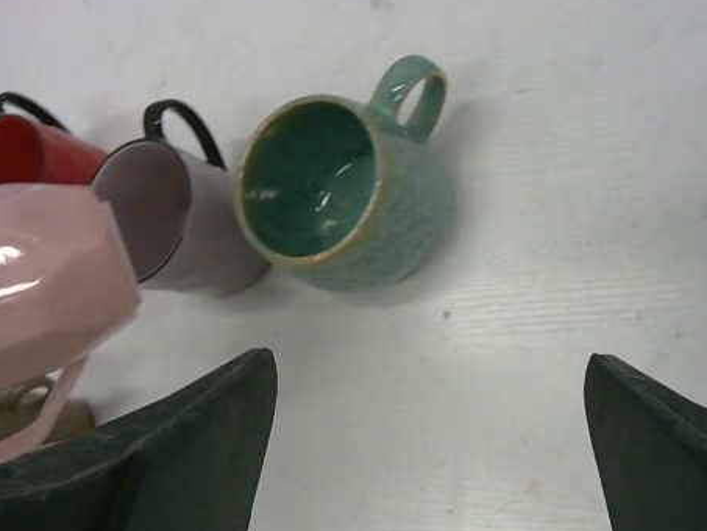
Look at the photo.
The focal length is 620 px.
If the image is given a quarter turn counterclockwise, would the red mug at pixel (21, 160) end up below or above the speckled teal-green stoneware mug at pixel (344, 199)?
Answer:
Below.
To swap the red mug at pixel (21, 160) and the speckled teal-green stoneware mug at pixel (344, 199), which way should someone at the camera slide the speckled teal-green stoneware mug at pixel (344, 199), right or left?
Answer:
Left.
